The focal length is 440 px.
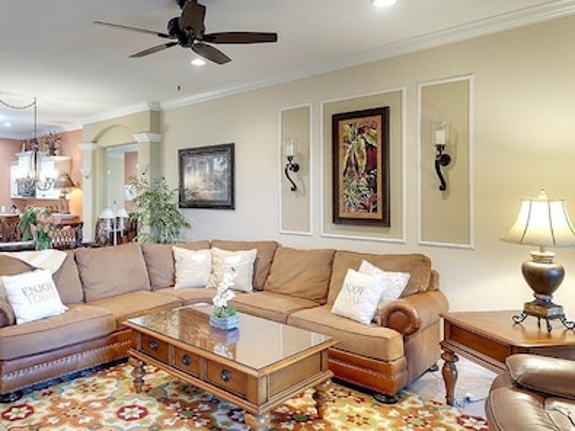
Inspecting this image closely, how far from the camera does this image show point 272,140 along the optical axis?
4974mm

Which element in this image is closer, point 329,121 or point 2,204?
point 329,121

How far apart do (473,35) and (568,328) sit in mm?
2246

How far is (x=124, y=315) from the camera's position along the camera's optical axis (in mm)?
3748

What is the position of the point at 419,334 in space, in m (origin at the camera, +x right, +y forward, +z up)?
(0.99, 3.29, -0.87)

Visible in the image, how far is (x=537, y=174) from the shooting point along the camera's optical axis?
3166 mm

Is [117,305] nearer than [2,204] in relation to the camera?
Yes

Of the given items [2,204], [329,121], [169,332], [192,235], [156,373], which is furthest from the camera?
[2,204]

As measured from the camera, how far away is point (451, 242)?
11.9 feet

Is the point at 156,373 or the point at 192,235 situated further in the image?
the point at 192,235

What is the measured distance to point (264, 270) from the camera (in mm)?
4633

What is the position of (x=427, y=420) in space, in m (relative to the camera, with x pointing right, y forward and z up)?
(0.90, 2.87, -1.30)

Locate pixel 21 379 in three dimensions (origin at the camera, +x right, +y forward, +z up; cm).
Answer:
(-186, 313, -113)

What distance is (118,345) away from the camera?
372 centimetres

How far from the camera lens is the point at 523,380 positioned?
2.07m

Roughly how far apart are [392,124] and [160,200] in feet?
11.7

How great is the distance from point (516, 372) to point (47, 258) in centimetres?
369

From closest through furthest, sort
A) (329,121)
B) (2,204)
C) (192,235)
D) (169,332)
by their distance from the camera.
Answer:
(169,332) → (329,121) → (192,235) → (2,204)

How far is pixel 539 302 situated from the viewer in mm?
2738

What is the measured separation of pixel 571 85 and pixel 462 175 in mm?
983

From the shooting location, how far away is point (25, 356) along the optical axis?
3147 millimetres

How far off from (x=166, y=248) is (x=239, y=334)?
2.19m

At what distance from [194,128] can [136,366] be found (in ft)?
11.6
